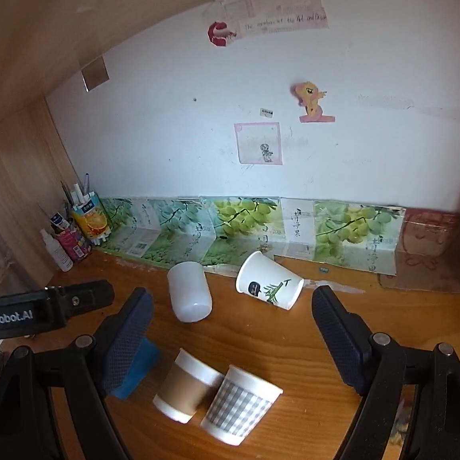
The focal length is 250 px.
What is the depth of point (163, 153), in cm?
44.7
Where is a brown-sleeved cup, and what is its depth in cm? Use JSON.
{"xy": [190, 381], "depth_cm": 23.8}
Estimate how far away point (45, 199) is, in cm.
51.7
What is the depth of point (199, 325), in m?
0.367
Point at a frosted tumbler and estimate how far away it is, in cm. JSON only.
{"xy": [190, 299], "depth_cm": 35.1}
